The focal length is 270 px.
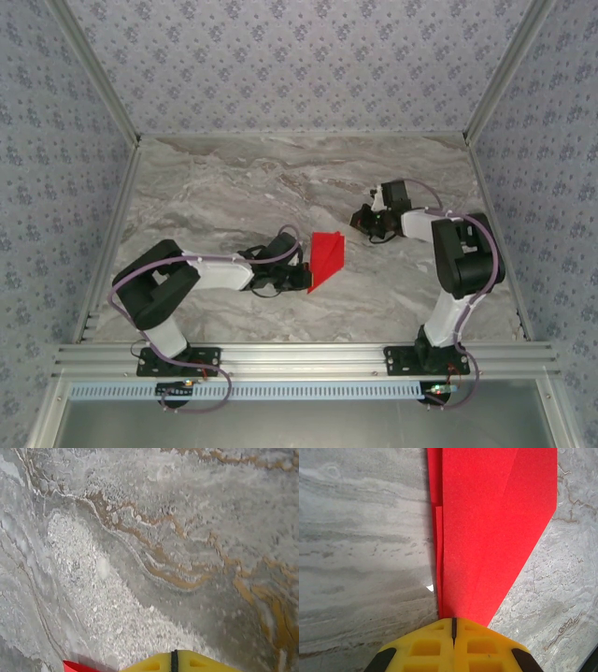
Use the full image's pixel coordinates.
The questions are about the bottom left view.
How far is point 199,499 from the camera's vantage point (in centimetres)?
9.8

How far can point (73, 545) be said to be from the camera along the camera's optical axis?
165 mm

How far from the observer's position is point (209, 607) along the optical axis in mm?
100

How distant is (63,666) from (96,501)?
0.123 m

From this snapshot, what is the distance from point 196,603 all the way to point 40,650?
0.167m

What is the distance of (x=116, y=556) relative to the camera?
136 mm

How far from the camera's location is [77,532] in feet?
0.526

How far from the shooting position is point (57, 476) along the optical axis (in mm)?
170

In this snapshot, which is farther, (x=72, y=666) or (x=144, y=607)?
(x=72, y=666)

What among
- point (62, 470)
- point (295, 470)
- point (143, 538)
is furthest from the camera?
point (62, 470)

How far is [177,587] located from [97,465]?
0.077m

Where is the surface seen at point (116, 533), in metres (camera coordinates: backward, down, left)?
(-0.134, -0.013, 0.016)

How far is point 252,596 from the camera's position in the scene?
0.285 ft

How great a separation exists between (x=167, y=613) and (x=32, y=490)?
0.466 ft

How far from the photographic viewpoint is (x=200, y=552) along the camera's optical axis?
100 millimetres

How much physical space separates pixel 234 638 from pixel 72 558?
0.366 feet

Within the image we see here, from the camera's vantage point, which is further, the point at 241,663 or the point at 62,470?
the point at 62,470

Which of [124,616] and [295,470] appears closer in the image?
[295,470]

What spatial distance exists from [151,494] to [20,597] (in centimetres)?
17.5

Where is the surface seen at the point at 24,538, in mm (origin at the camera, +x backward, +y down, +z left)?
(-216, -16, 98)

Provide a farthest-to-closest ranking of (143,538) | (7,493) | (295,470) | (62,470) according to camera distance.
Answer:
(7,493), (62,470), (143,538), (295,470)

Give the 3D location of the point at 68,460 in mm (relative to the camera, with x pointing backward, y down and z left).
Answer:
(-159, -58, 47)

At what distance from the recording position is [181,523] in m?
0.105
